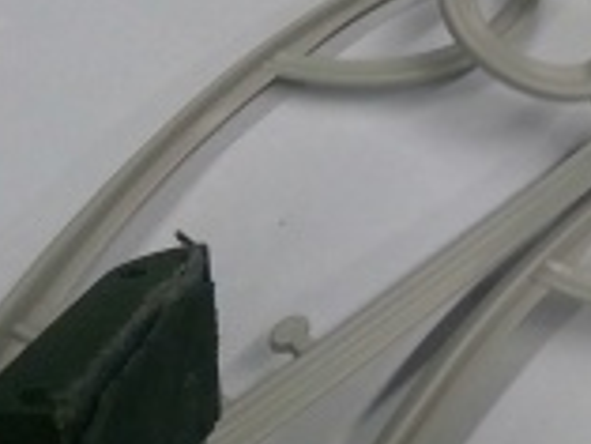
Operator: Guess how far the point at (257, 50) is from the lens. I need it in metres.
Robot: 0.250 metres
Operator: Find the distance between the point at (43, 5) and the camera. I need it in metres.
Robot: 0.274 metres
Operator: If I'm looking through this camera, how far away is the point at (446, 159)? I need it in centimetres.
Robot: 24.2 centimetres
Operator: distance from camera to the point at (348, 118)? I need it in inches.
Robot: 9.9 inches
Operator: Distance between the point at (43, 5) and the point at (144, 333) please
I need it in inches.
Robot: 8.5 inches
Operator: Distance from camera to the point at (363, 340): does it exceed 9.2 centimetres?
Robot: Yes
